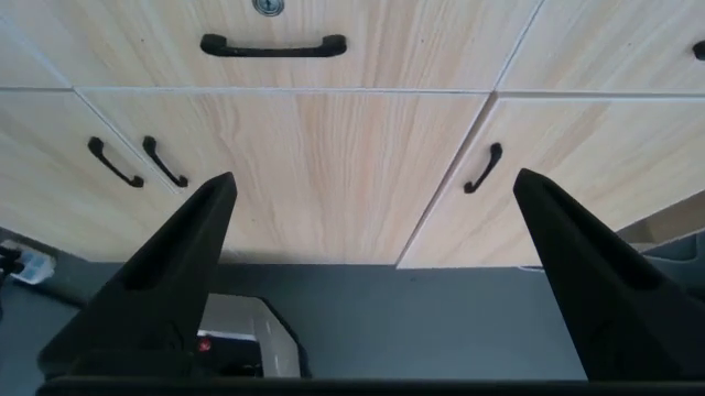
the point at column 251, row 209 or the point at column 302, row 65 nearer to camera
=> the point at column 302, row 65
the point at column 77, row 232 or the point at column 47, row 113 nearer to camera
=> the point at column 47, row 113
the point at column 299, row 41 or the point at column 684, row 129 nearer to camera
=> the point at column 299, row 41
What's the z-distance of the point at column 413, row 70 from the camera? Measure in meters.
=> 0.363 meters
